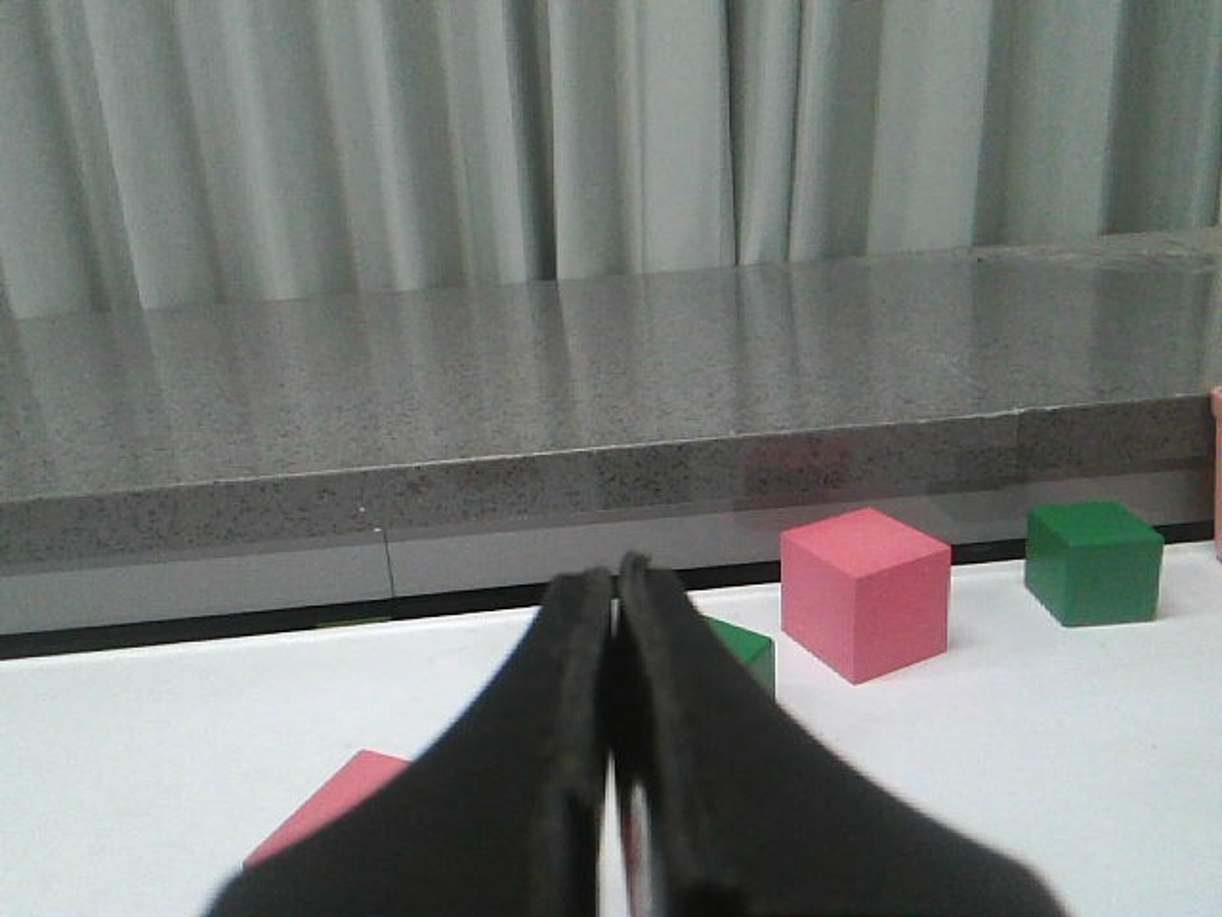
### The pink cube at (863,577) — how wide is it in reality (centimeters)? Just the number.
8

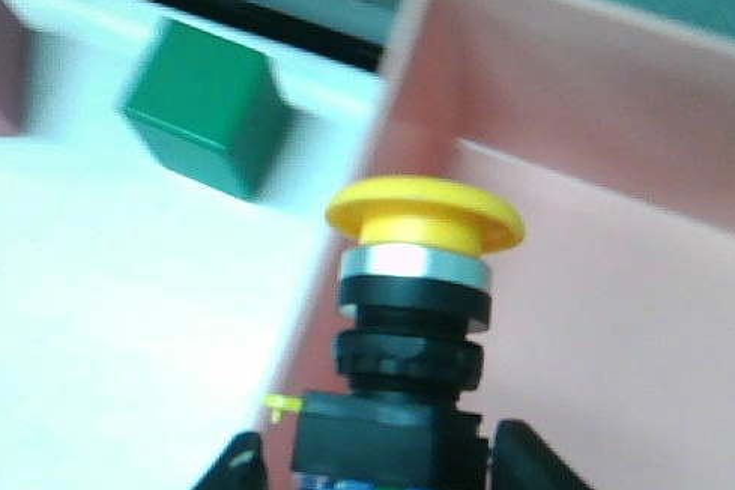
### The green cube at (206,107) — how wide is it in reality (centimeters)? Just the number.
7

